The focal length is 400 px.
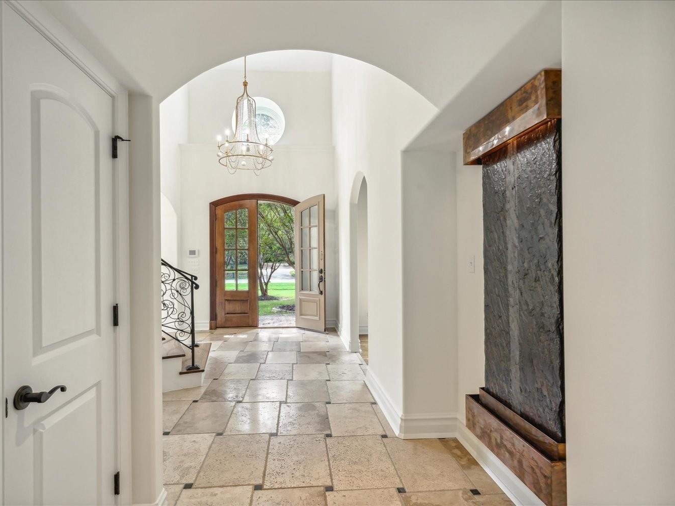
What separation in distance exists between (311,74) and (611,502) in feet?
26.1

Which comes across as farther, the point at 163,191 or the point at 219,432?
the point at 163,191

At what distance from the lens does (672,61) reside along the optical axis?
3.37 ft

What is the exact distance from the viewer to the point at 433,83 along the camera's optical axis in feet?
6.59

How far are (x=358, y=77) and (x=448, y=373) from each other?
11.5 feet

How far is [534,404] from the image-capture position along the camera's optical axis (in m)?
1.83

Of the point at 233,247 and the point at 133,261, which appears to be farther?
the point at 233,247

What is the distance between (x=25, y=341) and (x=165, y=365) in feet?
9.22

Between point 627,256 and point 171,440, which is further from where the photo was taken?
point 171,440

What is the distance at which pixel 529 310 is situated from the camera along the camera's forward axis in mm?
1909

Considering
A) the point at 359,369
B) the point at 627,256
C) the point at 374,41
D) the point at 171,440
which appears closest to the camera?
the point at 627,256

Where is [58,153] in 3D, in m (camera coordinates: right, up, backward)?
(-0.98, 0.35, -1.38)

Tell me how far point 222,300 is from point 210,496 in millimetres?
5132

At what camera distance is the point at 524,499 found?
6.74 ft

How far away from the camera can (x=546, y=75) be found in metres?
1.59

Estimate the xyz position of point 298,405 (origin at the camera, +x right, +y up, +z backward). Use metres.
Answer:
(-0.35, -1.32, -3.50)

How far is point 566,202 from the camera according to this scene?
1256 millimetres

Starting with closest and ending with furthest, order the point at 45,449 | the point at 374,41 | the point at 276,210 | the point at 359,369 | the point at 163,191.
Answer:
the point at 45,449, the point at 374,41, the point at 359,369, the point at 163,191, the point at 276,210

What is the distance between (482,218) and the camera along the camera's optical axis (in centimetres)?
258

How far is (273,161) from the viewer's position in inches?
284

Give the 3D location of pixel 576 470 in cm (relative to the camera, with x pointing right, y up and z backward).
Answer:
(72, -66, -125)

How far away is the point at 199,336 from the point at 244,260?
4.98 ft

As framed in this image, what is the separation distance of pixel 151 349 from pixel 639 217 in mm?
1955
